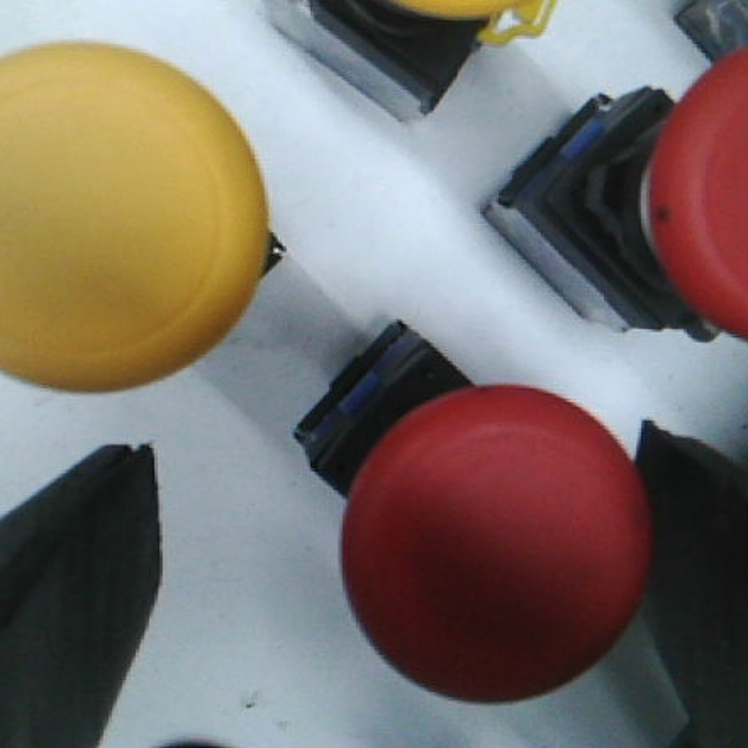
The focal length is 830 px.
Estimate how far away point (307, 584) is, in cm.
17.1
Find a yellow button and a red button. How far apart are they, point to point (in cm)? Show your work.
Yellow button: at (85, 221), depth ≈ 8.9 cm
Red button: at (497, 535), depth ≈ 9.8 cm
Offset across the image ≈ 5.8 cm
Depth offset = 9.8 - 8.9 = 0.9 cm
Straight-line distance = √(offset across the image² + depth offset²) = √(5.8² + 0.9²) = 5.9 cm
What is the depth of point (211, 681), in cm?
16.9
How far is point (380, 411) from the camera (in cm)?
13.6
